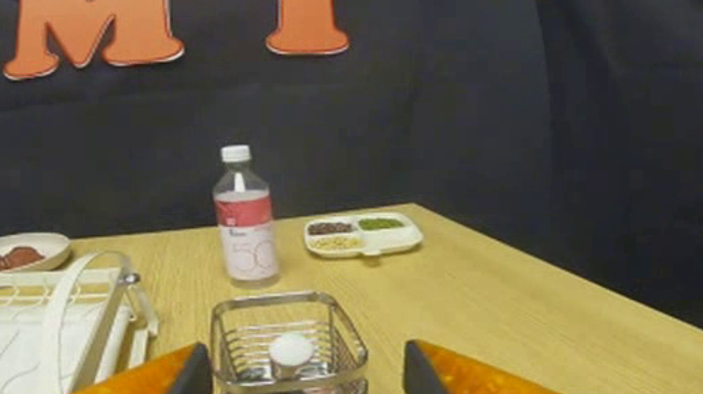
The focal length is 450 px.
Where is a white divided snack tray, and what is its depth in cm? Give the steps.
Pixel: (386, 239)
Endpoints: (303, 237), (420, 231)
Apparent size = sqrt((420 - 303)**2 + (237 - 231)**2) = 117 px
Actual size ~ 16.1 cm
Distance from the camera = focal length * actual size / apparent size = 450 * 16.1 / 117 = 61.9 cm
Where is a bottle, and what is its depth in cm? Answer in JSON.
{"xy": [242, 192], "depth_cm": 46.5}
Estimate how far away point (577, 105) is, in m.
0.764
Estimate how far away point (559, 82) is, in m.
0.787
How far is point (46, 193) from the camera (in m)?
0.720
